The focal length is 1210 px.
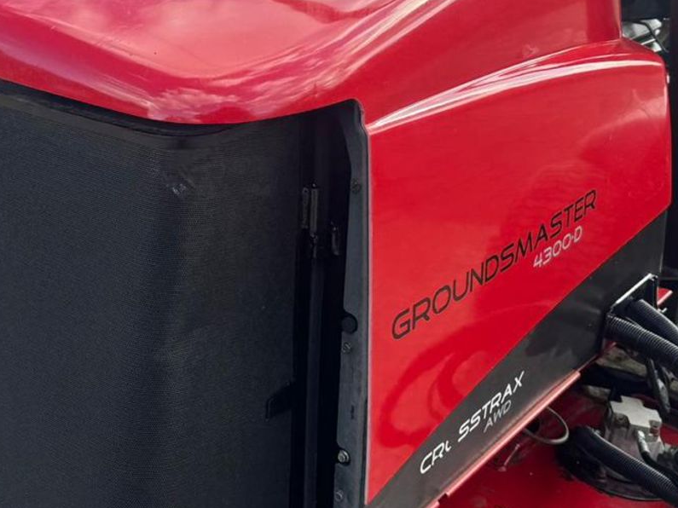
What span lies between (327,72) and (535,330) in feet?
2.72

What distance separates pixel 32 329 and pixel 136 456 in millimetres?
229

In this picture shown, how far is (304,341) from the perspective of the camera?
171 cm

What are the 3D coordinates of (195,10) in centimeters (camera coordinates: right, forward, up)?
(-18, 153, 31)

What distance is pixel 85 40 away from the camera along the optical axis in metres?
1.45

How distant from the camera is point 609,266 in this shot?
7.75 feet

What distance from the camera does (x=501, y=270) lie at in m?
1.96

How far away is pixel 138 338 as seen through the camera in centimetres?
154

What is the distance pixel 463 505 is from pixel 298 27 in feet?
4.43

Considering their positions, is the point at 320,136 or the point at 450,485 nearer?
the point at 320,136

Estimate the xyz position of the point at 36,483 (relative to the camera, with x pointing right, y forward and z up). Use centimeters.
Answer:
(-42, 168, -32)

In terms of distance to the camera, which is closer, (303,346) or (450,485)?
(303,346)

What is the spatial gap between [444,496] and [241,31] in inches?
36.9

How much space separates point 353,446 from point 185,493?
0.26m

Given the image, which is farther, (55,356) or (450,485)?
(450,485)

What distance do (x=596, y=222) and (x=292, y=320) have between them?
2.60 feet

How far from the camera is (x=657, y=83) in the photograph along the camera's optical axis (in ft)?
7.72

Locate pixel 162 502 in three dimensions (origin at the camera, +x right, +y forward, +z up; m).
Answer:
(-0.23, 1.61, -0.32)

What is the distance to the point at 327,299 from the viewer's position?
169 centimetres

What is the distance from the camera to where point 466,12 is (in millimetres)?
1763

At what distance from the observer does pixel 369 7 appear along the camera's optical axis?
5.23 ft
